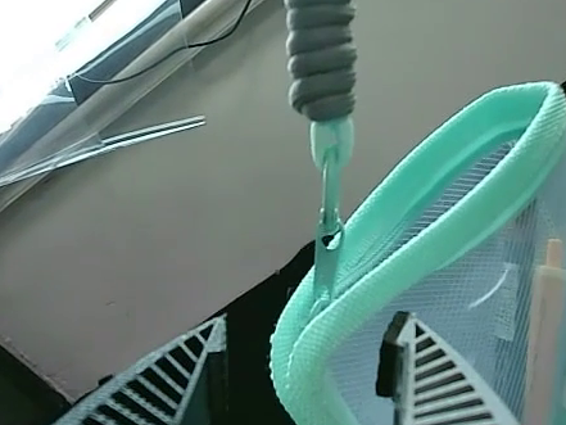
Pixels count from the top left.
range to the spot at (x=463, y=80)	637 mm.
farthest of the spot at (x=218, y=191) and the spot at (x=171, y=353)	The spot at (x=218, y=191).
the spot at (x=122, y=41) depth	654 mm.
closer one (the spot at (x=159, y=421), the spot at (x=80, y=116))	The spot at (x=159, y=421).
range to the spot at (x=19, y=383)	756 mm.
3D dist the spot at (x=218, y=191) to the spot at (x=159, y=421)	599 mm.
